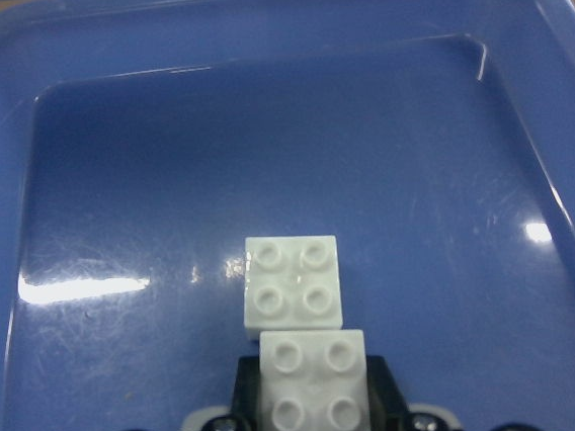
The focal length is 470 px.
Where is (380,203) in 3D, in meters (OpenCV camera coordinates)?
(0.038, -0.005, 0.193)

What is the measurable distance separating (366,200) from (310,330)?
2.68 inches

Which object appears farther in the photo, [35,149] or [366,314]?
[35,149]

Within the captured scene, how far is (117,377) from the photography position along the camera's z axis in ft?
0.536

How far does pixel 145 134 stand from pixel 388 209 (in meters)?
0.112

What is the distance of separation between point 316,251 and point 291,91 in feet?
0.305

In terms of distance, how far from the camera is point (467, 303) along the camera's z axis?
17.4cm

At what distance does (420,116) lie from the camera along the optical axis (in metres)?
0.212

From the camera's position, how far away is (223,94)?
0.721 feet

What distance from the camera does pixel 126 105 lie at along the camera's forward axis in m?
0.217

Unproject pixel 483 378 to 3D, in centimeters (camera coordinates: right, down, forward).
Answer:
(6.7, 5.6, 16.2)

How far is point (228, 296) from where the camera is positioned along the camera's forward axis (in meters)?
0.176

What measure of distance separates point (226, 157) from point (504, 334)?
0.425ft

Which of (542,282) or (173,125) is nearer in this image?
(542,282)

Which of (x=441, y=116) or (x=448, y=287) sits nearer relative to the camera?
(x=448, y=287)

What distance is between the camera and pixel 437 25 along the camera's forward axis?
230 mm

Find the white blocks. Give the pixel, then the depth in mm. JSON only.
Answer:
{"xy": [303, 358], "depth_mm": 142}

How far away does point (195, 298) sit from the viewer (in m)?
0.176
